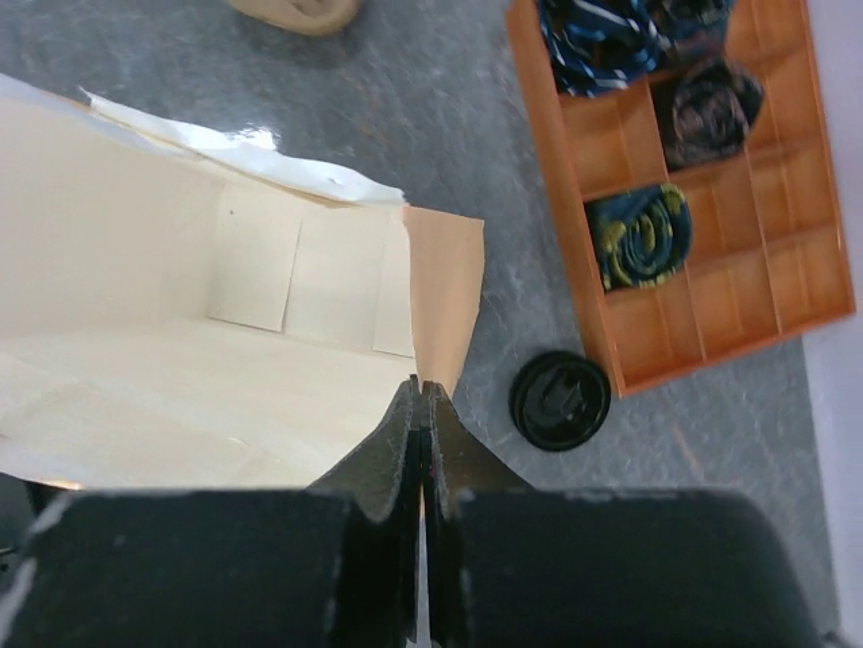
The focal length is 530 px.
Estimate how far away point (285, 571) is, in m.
0.031
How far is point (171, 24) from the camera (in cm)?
40.6
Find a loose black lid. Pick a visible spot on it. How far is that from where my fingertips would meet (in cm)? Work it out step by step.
Where the fingertips would meet: at (422, 399), depth ≈ 14.9 cm
Loose black lid: at (560, 400), depth ≈ 47.5 cm
Forward = object depth - fingertip depth = 47.5 - 14.9 = 32.6 cm
Right of the fingertips ≈ 12.0 cm
Down from the fingertips ≈ 4.7 cm
Straight-line distance = sqrt(forward^2 + right^2 + down^2) = sqrt(32.6^2 + 12.0^2 + 4.7^2) = 35.1 cm
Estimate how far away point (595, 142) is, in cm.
48.2
